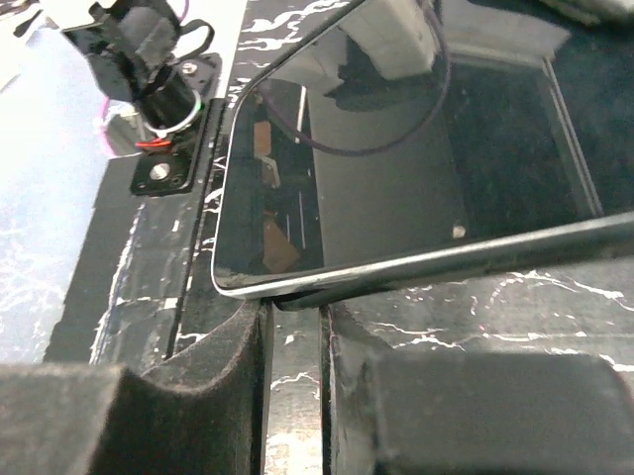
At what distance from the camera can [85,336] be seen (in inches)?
14.62

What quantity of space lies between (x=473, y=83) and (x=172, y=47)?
0.383m

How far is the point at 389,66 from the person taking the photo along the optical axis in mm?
86

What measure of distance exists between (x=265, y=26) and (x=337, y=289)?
0.520 m

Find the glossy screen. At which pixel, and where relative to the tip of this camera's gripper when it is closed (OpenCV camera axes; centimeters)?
(396, 168), offset (2.1, -3.1, -7.3)

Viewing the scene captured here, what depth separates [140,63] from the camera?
1.206ft

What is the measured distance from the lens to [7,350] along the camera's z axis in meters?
0.386

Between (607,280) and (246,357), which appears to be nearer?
(246,357)

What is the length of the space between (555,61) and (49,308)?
0.449 m

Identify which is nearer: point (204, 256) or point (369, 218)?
point (369, 218)

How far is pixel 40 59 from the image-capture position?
0.628 meters

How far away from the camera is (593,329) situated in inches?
10.78

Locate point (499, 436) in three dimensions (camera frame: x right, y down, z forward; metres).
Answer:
(0.013, 0.014, 0.030)

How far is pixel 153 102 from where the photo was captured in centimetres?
41.8

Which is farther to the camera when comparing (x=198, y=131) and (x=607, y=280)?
(x=198, y=131)

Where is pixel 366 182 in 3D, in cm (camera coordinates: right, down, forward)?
(0.9, -1.0, 8.0)

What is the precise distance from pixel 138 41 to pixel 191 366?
0.366m

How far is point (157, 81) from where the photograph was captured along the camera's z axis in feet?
1.338
